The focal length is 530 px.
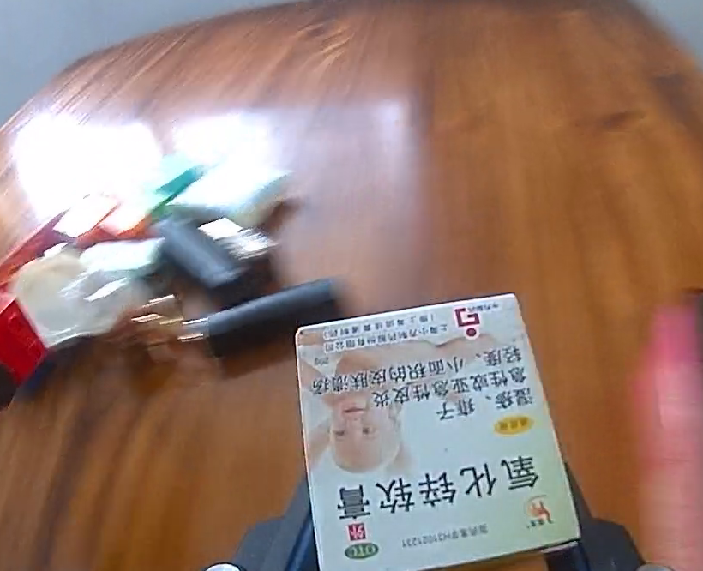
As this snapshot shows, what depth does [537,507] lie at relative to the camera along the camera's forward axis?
78 mm

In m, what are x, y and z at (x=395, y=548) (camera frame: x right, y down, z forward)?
(0.006, 0.042, 0.078)

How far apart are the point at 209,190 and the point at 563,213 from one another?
0.710 feet

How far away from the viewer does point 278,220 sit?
329mm

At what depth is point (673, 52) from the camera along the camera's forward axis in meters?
0.449

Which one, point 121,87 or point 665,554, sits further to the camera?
point 121,87

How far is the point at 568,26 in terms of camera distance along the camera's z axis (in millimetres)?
514

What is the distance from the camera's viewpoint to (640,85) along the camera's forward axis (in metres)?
0.395

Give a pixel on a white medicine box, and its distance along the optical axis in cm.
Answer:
(433, 434), 8.8 cm

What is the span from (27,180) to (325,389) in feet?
1.758

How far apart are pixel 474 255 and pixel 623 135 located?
0.571ft

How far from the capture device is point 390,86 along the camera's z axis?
44.0cm

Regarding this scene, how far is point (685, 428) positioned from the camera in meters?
0.142

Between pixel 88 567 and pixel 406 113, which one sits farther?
pixel 406 113

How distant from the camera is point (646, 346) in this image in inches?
8.51

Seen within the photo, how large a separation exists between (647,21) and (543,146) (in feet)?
1.235

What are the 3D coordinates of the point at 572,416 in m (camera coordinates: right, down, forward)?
(0.091, 0.054, 0.201)

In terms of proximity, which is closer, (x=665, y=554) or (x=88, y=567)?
(x=665, y=554)
